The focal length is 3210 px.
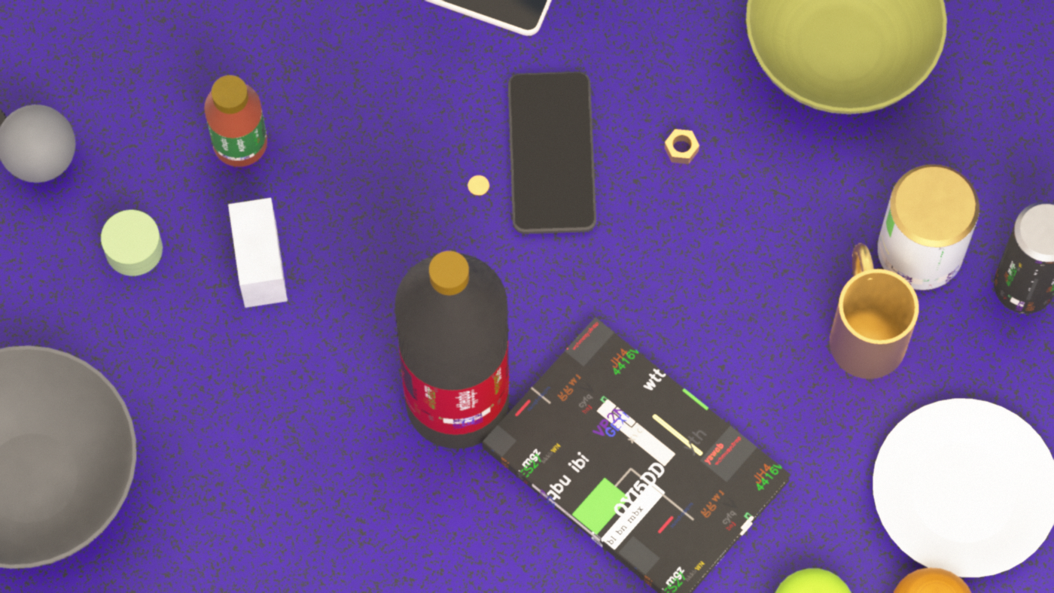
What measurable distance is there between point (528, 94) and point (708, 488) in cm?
39.2

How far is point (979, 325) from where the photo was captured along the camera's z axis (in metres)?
2.74

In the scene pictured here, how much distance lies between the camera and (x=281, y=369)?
2.72m

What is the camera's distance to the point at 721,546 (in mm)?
2650

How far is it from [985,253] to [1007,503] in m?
0.23

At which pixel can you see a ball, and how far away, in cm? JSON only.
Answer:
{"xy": [36, 143], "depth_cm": 272.5}

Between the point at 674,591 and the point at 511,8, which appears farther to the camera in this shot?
the point at 511,8

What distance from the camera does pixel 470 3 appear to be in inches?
111.51

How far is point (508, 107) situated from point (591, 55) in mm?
88

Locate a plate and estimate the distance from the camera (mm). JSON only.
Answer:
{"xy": [965, 488], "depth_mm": 2682}

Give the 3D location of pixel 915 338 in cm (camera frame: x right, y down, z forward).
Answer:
(33.1, 3.6, 273.3)

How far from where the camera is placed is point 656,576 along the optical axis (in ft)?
8.67

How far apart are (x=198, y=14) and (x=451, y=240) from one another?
1.021 ft

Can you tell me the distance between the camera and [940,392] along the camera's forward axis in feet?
8.91

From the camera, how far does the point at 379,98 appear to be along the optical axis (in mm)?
2810

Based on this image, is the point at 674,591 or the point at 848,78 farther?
the point at 848,78

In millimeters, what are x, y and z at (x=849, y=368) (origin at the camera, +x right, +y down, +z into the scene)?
(273, 61, 2710)

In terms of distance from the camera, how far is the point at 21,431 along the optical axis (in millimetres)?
2698
